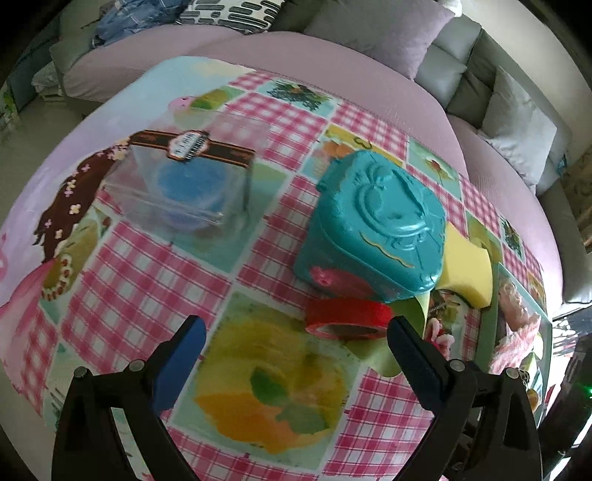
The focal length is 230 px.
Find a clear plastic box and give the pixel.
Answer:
[178, 185]

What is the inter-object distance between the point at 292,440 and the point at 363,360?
0.082 m

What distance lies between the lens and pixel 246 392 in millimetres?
135

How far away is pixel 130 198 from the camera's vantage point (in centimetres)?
12.2

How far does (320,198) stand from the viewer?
0.368 feet

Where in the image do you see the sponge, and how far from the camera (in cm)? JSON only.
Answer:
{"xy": [467, 274], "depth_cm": 18.8}

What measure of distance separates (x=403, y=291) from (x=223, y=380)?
0.129 meters

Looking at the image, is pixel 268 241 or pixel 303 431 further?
pixel 268 241

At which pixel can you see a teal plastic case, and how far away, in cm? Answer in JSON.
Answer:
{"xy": [374, 226], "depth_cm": 10.3}

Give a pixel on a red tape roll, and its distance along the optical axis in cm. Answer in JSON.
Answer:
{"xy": [348, 318], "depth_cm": 12.6}

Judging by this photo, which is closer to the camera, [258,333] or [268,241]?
[258,333]

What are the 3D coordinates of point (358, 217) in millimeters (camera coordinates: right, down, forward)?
(30, -18, 105)

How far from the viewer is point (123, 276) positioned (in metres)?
0.143

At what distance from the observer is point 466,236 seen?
25.5 centimetres

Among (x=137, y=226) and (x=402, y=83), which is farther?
(x=402, y=83)

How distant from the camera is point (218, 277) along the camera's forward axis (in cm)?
16.4

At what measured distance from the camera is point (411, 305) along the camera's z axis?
13.7cm

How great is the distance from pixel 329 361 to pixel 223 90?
35.5 cm

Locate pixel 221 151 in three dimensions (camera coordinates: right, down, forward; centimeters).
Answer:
(-4.8, -6.7, 13.2)

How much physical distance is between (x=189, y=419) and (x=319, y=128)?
330 millimetres

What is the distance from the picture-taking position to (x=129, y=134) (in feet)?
0.621
